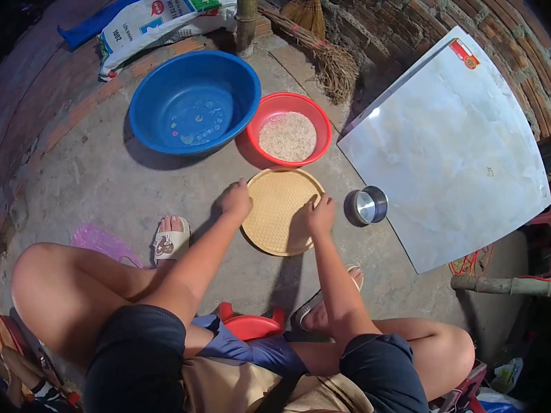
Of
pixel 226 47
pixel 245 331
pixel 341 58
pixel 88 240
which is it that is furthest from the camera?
pixel 226 47

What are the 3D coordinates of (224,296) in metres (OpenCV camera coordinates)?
(-0.154, 0.272, 0.588)

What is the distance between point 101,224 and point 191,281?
1.643 feet

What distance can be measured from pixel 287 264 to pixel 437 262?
1.851ft

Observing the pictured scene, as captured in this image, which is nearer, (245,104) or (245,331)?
(245,331)

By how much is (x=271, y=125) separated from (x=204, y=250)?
479 mm

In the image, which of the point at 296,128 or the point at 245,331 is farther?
the point at 296,128

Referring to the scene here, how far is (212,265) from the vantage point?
1.242ft

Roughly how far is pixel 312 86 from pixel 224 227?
25.09 inches

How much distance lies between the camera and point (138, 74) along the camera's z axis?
570 millimetres

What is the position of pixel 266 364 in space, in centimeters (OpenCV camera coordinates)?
(-1.4, 28.7, 30.7)

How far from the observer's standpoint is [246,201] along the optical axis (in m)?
0.54

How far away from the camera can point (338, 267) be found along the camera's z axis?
0.41 meters

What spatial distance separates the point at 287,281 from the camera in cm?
61.4

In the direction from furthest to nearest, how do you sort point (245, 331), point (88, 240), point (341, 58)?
point (341, 58)
point (88, 240)
point (245, 331)

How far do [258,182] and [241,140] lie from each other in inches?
6.26

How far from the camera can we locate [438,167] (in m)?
0.49

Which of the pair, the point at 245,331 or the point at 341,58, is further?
the point at 341,58

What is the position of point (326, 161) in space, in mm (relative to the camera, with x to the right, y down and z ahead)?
(171, -151, 688)

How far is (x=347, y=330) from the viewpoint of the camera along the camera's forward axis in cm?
31.9

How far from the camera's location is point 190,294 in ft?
1.02

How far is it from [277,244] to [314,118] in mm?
454

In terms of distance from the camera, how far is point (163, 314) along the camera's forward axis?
0.691ft
